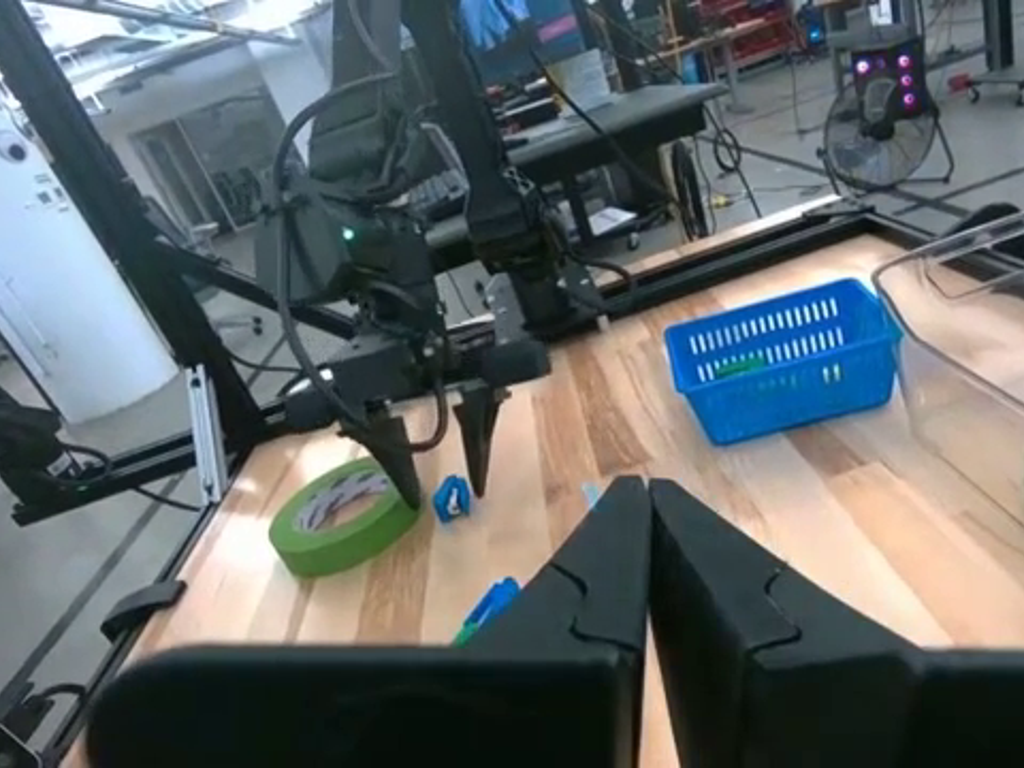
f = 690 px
<question>Quick one: depth of the fan at (882, 129)?
A. 22.2 feet
B. 11.2 feet</question>
<answer>B</answer>
<question>Estimate the camera's range to the blue basket at (773, 329).
A. 0.3 feet
B. 0.5 feet
C. 1.8 feet
D. 1.0 feet</question>
<answer>C</answer>
<question>Can you estimate how wide the blue basket at (773, 329) actually is?
A. 0.7 feet
B. 0.3 feet
C. 0.5 feet</question>
<answer>C</answer>
<question>Straight-line distance, the fan at (882, 129) to the blue basket at (773, 329)?
A. 11.1 feet
B. 6.1 feet</question>
<answer>A</answer>
